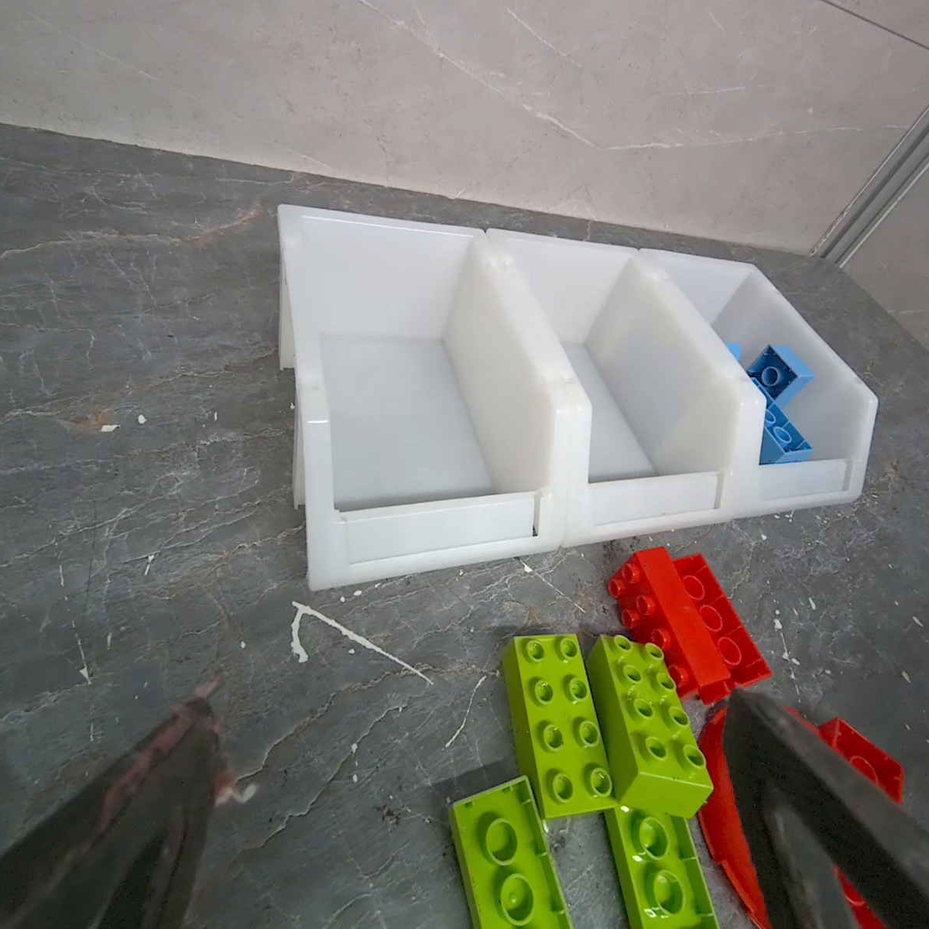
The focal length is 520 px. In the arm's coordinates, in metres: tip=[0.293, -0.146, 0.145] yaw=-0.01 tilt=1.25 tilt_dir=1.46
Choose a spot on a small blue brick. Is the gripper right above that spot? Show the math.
Small blue brick: pixel (781, 372)
Spot straight below the gripper: (374, 863)
Error right in the picture ≈ 0.247 m
Error up in the picture ≈ 0.257 m
Picture right, in the arm's axes = (cos(yaw), sin(yaw)) = (cos(-0.01), sin(-0.01)) = (1.000, -0.010)
Picture up, in the arm's axes = (-sin(yaw), cos(yaw)) = (0.010, 1.000)
Move = error right · picture right + error up · picture up = 0.247 · (1.000, -0.010) + 0.257 · (0.010, 1.000) = (0.250, 0.255) m
Goal = tip + move = (0.293, -0.146) + (0.250, 0.255) = (0.543, 0.109) m
Length of the move = √(0.250² + 0.255²) = 0.357 m
Lined up (within 0.02 m)? 0.357 ≥ 0.02, so no
